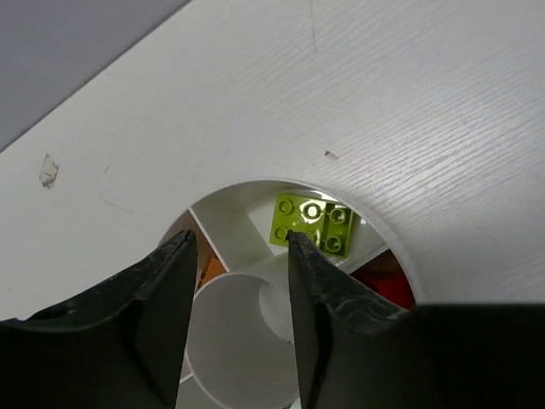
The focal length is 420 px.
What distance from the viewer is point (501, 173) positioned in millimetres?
254

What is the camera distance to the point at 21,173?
39.2 centimetres

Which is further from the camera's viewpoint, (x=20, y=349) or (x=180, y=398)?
(x=180, y=398)

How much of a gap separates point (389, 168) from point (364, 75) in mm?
66

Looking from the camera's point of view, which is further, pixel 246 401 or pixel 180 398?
pixel 180 398

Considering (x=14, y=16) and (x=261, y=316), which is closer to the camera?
(x=261, y=316)

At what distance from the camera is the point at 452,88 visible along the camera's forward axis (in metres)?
0.26

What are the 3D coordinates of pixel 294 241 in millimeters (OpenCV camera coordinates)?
(7, 12, 130)

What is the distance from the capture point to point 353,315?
0.246 feet

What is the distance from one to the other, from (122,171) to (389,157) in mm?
219

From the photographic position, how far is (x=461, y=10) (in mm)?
262

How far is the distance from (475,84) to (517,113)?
29mm

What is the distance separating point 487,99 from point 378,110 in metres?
0.07

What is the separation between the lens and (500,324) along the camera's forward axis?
0.03m

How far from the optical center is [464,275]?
26.0cm

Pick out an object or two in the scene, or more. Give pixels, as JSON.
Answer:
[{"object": "orange brick", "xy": [210, 269]}]

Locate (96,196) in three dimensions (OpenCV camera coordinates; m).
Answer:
(-0.156, -0.007, 0.360)

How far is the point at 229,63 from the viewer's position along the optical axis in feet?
1.04
